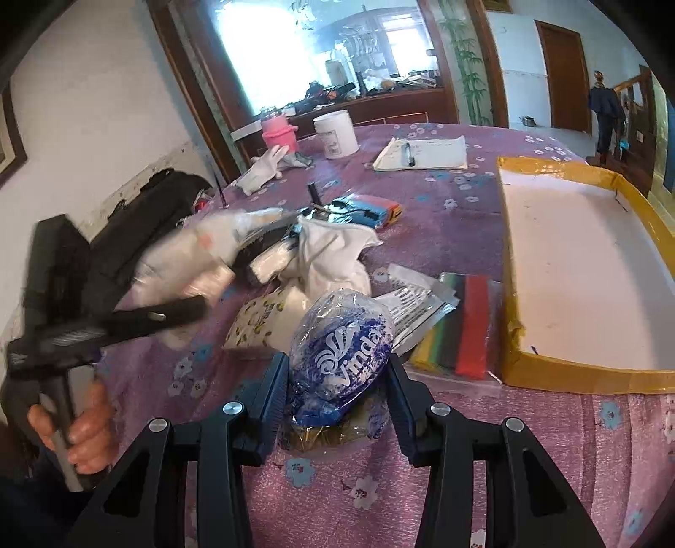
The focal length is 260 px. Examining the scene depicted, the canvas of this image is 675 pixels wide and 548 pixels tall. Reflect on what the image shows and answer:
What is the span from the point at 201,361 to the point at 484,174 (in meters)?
0.46

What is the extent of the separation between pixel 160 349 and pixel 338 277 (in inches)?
9.47

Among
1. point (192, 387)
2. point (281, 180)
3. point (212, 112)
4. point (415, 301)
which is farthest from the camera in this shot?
point (212, 112)

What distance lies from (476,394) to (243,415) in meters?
0.14

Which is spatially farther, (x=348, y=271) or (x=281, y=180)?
(x=281, y=180)

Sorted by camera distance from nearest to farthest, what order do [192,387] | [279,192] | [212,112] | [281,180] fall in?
[192,387] → [279,192] → [281,180] → [212,112]

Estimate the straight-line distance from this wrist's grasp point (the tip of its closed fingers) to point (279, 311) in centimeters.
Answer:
7.3

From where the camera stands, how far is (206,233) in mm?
179

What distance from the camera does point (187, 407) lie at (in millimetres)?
192

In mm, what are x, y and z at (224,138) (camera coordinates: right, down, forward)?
(-762, -1068, 1474)

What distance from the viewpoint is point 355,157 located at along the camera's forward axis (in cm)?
51.4

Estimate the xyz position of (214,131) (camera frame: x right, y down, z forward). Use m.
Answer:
(-0.814, -1.096, 1.393)

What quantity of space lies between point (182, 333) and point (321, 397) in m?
0.12

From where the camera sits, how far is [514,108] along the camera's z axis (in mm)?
2545

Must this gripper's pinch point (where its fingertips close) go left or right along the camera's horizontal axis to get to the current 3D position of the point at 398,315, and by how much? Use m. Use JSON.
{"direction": "right", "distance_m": 0.046}

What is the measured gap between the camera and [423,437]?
2.59 inches

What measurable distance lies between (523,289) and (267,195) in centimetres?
49.1

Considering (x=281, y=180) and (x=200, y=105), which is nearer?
(x=281, y=180)

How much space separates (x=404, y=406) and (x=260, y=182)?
577 mm

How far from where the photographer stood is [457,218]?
26.7 cm

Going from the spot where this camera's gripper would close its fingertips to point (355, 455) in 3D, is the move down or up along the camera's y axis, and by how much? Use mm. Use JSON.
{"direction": "down", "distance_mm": 64}

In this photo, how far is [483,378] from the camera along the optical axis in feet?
0.45

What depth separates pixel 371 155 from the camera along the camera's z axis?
49.7cm

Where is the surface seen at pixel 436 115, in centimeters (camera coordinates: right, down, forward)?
(47.2, -80.6, 91.8)

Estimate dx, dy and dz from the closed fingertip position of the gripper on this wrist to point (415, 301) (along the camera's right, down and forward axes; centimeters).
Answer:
(5.8, -2.9, 5.0)

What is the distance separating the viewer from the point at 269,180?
59.1cm

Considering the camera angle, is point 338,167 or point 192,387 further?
point 338,167
